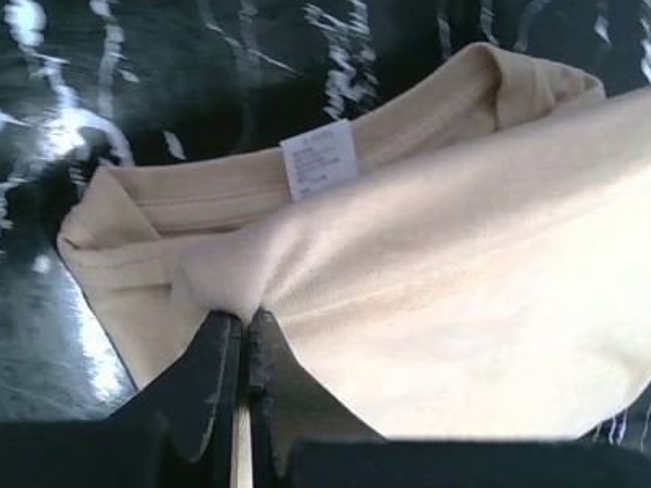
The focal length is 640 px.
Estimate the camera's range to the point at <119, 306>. Around 0.204 meters.
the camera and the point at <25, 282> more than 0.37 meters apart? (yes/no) No.
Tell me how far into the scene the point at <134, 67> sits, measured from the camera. 0.201 meters, roughly.
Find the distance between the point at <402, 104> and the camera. The point at <402, 104> sits about 0.250 meters away.
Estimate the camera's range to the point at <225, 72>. 0.219 meters.
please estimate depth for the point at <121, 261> Estimated at 0.196 meters.
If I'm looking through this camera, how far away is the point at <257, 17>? 0.221 meters from the camera.
